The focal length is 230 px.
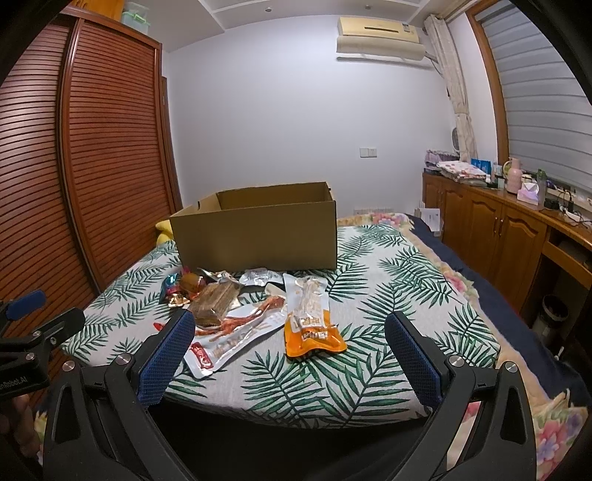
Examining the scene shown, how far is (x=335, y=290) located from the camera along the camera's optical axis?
13.55 inches

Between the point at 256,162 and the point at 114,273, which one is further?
the point at 256,162

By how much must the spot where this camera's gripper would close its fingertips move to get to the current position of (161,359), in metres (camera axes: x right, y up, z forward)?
(-0.051, -0.008, -0.058)

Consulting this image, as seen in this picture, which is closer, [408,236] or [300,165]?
[408,236]

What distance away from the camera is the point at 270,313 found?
29.4 cm

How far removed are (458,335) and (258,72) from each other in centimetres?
239.2

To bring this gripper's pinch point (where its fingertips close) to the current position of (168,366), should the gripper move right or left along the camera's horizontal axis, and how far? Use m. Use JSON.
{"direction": "left", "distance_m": 0.052}

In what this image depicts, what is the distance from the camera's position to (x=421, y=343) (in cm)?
7.5

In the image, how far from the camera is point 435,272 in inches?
13.52

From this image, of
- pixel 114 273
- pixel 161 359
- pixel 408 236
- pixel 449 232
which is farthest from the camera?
pixel 449 232

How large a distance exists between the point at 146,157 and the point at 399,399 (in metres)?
1.378

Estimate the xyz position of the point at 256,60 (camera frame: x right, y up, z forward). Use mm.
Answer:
(-332, 1810, 1662)

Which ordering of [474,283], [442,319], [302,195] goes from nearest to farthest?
[442,319], [302,195], [474,283]

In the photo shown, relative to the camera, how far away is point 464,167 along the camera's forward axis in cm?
138.1

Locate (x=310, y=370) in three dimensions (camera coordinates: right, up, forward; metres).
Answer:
(0.022, -0.131, 0.212)

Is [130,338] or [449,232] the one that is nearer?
[130,338]

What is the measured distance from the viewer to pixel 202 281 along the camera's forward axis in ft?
1.150

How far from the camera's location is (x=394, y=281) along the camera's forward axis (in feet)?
1.124

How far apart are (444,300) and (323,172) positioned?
1994 mm

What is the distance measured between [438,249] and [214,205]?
1.033 meters

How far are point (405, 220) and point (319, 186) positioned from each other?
3.409 feet

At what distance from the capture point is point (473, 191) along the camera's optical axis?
3.926ft

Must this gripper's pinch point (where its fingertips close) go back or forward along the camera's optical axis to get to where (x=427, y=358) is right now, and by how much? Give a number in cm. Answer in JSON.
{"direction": "back", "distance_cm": 6.3}

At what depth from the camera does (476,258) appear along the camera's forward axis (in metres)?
1.250

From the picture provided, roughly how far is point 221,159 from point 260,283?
208.1 cm

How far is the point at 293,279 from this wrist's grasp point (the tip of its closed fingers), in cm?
22.0

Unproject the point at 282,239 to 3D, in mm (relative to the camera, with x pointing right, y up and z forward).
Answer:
(-12, 11, 386)
